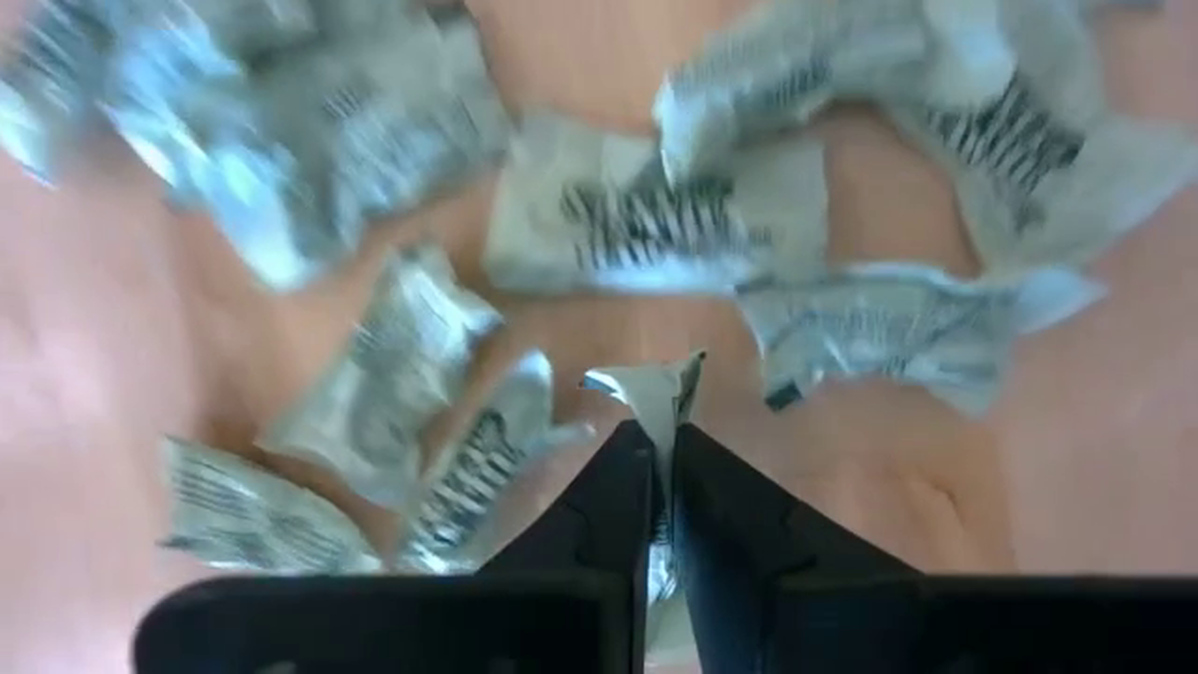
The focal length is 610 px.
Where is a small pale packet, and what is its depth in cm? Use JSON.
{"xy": [596, 231], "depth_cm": 10.8}
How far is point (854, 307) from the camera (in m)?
0.10
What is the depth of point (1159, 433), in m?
0.11
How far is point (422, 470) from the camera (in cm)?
12.2
